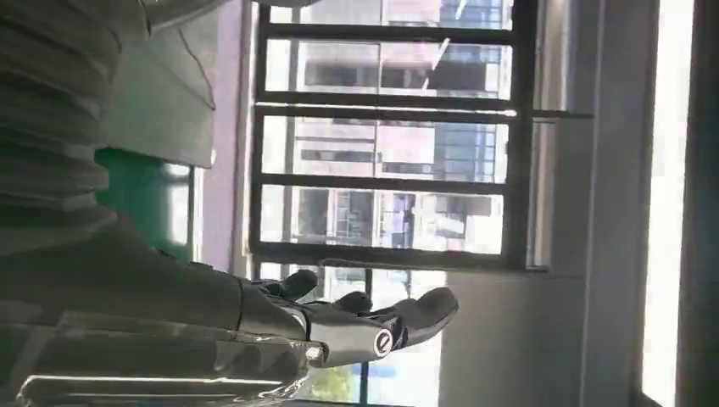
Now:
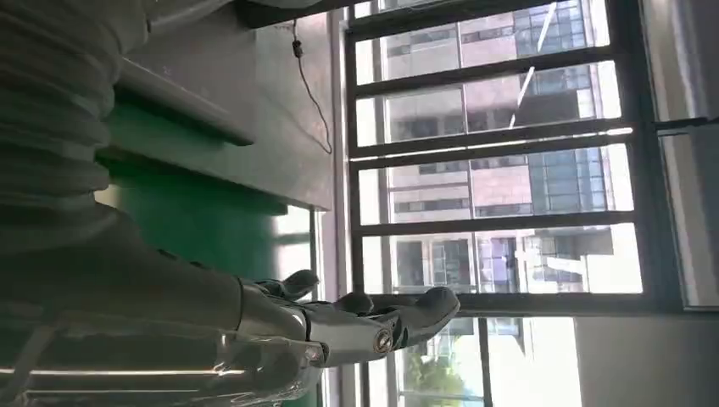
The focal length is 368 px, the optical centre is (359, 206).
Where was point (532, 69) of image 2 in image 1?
[447, 40]
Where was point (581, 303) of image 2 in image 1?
[454, 260]
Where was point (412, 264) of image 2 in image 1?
[314, 212]
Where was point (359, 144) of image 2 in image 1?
[267, 88]
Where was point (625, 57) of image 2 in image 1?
[521, 45]
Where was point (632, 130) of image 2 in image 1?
[515, 113]
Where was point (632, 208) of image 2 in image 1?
[505, 183]
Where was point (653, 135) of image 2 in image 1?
[530, 120]
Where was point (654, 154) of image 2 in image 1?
[531, 137]
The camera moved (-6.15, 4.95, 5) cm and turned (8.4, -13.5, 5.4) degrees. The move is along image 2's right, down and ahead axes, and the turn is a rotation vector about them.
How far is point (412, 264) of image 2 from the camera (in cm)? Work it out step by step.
Same point in image 1: (314, 212)
Lens distortion: small
Corrected for the turn = (314, 212) rotated by (-8.4, 13.5, -5.4) degrees = (404, 267)
Shift in x = 404 - 412 = -8 px, too small to triangulate
Estimated depth ~ 269.3 cm
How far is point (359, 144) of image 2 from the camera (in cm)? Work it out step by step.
Same point in image 1: (267, 88)
Lens distortion: small
Corrected for the turn = (267, 88) rotated by (-8.4, 13.5, -5.4) degrees = (350, 153)
Shift in x = 350 - 359 = -9 px, too small to triangulate
Estimated depth ~ 298.4 cm
